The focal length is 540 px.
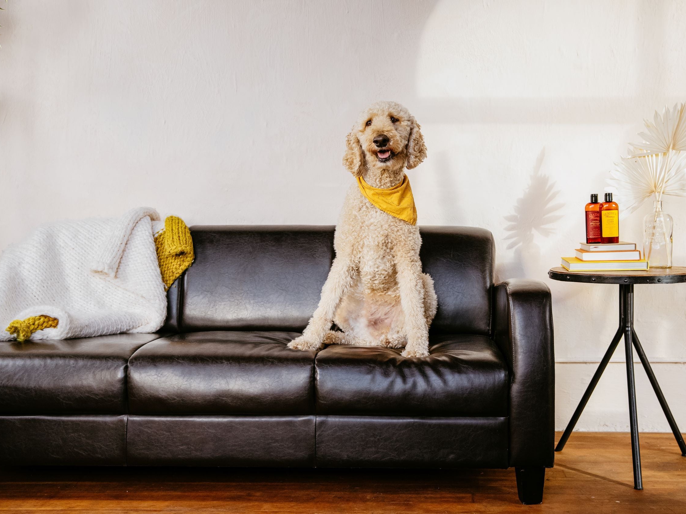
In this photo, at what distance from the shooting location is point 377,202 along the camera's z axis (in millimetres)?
2019

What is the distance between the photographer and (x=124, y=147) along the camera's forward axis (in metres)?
2.77

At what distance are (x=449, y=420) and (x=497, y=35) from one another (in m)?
1.90

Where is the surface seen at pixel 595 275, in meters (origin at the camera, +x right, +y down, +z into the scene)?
(0.91, 0.07, 1.94)

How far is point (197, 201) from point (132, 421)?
1.30m

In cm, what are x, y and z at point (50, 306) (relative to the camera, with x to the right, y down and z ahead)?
(-110, 19, 203)

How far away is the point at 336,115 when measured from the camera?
271 cm

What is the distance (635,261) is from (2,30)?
315 centimetres

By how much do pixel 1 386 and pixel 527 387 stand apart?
5.50ft

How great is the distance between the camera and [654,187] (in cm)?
220

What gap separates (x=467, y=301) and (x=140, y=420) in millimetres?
1321

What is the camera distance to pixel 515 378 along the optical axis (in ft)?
5.59

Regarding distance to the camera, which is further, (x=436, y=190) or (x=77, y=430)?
(x=436, y=190)

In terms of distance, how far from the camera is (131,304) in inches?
89.8

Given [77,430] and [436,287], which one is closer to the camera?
[77,430]

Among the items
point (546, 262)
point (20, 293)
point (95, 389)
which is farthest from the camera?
point (546, 262)

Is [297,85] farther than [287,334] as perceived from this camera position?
Yes

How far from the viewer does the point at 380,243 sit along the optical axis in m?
2.03

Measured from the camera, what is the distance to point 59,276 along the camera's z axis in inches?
90.5

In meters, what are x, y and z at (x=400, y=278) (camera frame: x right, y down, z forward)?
(0.22, 0.08, 2.05)

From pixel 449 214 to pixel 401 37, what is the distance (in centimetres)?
91

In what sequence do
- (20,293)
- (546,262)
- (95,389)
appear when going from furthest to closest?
1. (546,262)
2. (20,293)
3. (95,389)

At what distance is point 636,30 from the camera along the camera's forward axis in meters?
2.56
